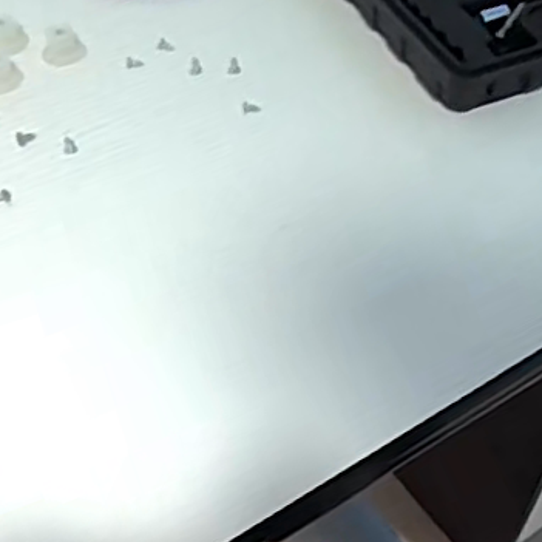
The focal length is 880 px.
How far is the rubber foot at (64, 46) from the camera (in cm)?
50.6
